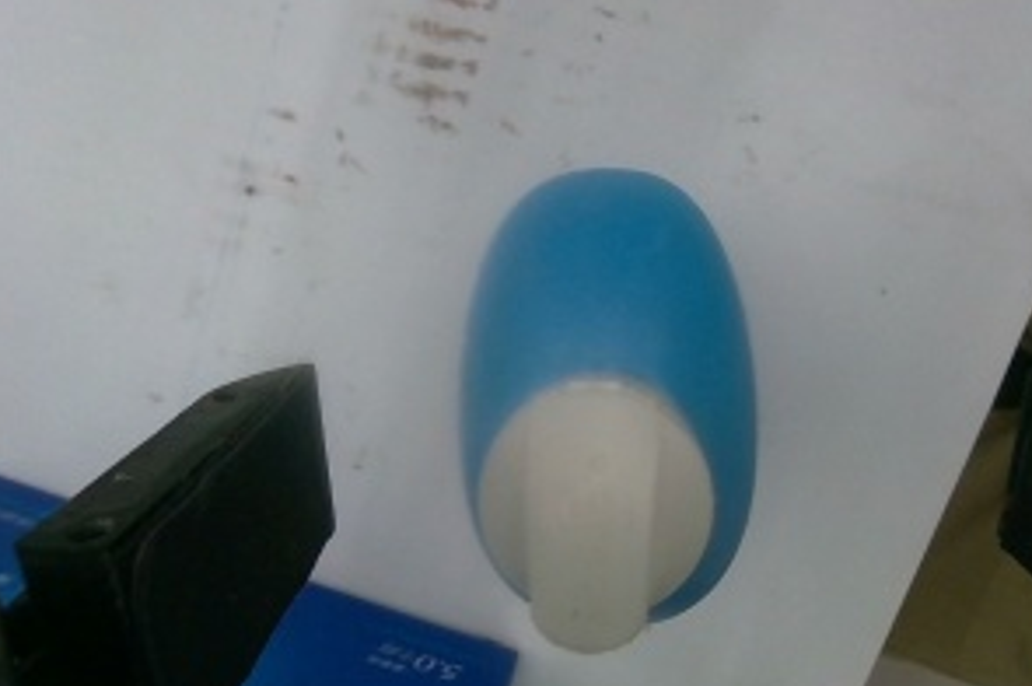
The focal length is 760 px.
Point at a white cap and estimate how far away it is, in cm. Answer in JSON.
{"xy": [596, 488], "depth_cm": 9.7}
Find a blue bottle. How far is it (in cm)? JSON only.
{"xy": [610, 407], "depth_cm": 10.2}
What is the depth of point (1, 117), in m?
0.295
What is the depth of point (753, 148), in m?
0.277
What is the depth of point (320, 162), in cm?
28.9
